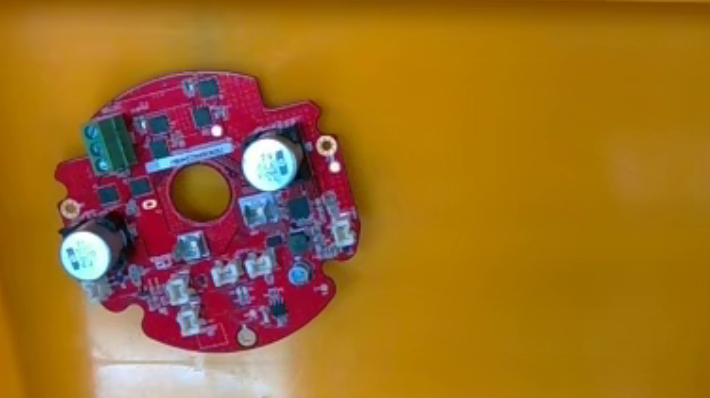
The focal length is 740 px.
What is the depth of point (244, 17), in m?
0.22
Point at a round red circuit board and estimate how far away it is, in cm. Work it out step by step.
Position in the image: (204, 210)
Endpoints: (65, 224), (353, 200)
Size in the image = sqrt((353 - 65)^2 + (224 - 200)^2) = 289 px
True size: about 9.2 cm
Distance = focal length * true size / size in the image = 740 * 9.2 / 289 = 23.6 cm
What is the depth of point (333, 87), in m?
0.23
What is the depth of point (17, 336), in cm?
26.2
